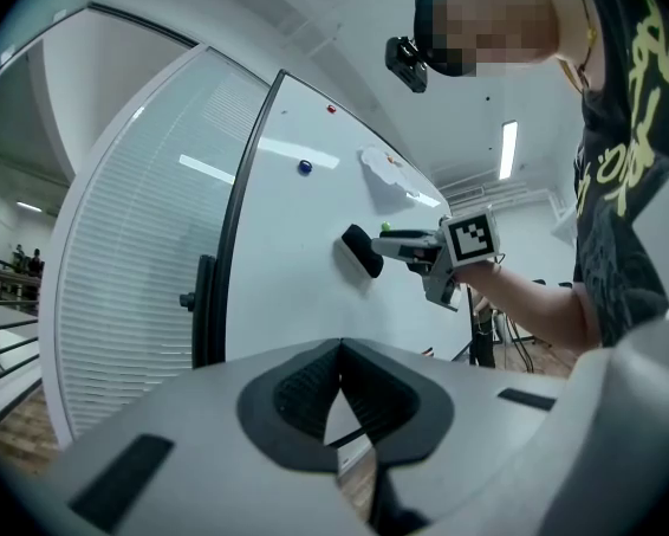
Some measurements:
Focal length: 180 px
The point at (448,230) and the eraser @ (359,251) sit about 16.5 cm from each other.
Of the eraser @ (359,251) and the point at (381,141), the one sitting further away is the point at (381,141).
Of the pair the point at (448,230) and the point at (406,120), the one farther out is the point at (406,120).
In this image, the depth of the point at (456,331) is roughly 66.9 cm.
Between the point at (501,211) and the point at (387,381), the one lying at greater depth is the point at (501,211).
The picture puts the point at (402,269) at a depth of 47.4 cm.
Taking depth into account, the point at (402,269) and the point at (387,381) are 44.1 cm apart.
